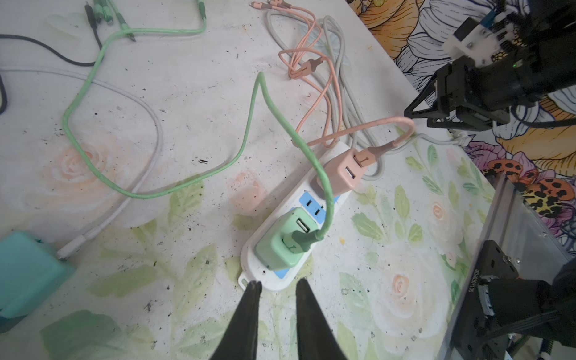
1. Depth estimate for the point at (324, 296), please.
9.0 inches
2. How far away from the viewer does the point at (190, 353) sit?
6.6 inches
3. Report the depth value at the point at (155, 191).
7.6 inches
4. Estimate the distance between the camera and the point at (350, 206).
11.2 inches
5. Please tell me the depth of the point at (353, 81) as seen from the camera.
15.1 inches
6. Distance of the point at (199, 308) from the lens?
7.0 inches
